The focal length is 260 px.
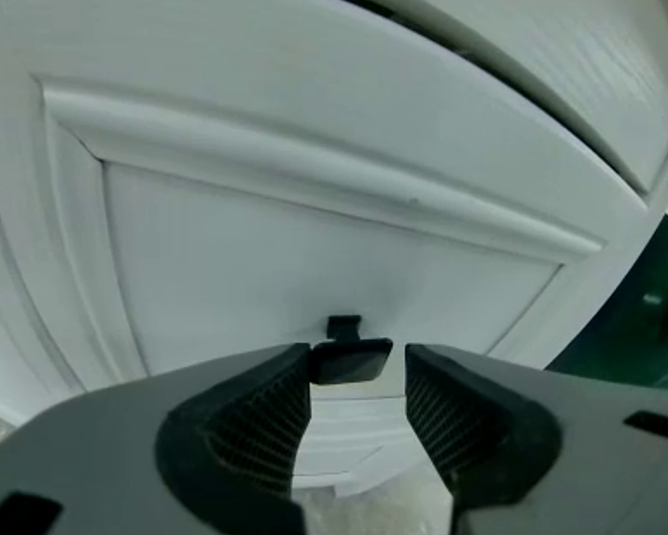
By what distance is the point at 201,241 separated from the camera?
0.09 meters

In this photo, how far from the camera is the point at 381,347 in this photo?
103 millimetres

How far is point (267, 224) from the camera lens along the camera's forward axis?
0.278ft

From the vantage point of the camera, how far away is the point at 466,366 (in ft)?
0.25

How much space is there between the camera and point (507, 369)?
6.8cm

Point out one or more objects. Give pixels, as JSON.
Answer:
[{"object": "small dark handle", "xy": [353, 360]}]

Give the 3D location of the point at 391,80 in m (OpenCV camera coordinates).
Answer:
(0.014, -0.046, 0.053)

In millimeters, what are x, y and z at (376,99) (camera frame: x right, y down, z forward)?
(10, -42, 56)

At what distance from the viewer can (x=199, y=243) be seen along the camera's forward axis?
0.09 meters

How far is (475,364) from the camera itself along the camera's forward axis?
75 millimetres

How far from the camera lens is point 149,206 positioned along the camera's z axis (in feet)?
0.25
